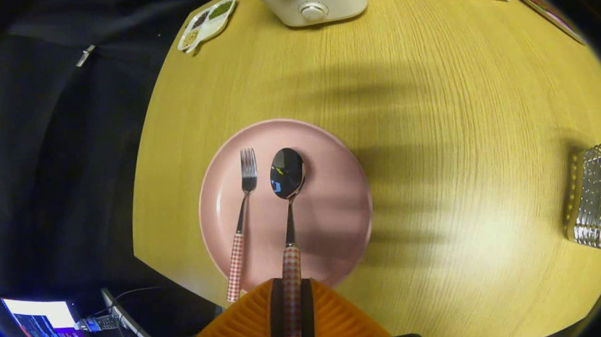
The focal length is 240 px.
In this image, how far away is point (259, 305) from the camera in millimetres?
98

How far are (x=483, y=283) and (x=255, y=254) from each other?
0.246 metres

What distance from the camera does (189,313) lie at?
82.1cm

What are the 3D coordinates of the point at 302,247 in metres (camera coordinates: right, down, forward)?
(0.002, 0.091, 0.228)

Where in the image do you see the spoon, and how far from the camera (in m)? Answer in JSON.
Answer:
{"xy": [287, 174], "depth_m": 0.229}

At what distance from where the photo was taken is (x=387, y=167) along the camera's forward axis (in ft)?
0.690

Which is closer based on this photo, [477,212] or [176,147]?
[477,212]

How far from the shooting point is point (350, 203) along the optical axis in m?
0.212

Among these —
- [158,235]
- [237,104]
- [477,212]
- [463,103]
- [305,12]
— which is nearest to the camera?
[477,212]

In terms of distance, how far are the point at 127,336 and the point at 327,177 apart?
102.6cm

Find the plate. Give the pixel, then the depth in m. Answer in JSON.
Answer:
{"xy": [332, 210], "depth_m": 0.220}

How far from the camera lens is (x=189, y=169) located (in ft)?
1.158

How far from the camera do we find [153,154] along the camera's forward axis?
42.8 cm

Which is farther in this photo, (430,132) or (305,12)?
(305,12)

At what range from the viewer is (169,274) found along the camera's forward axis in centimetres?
34.8

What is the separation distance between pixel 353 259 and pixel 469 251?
4.26 inches

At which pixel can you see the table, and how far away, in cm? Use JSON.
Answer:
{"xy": [442, 137], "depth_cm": 18.9}

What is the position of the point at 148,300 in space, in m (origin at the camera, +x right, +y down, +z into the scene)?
(-0.643, 0.617, 0.696)

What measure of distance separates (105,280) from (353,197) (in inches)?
42.49

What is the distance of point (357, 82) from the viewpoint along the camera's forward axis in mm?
242
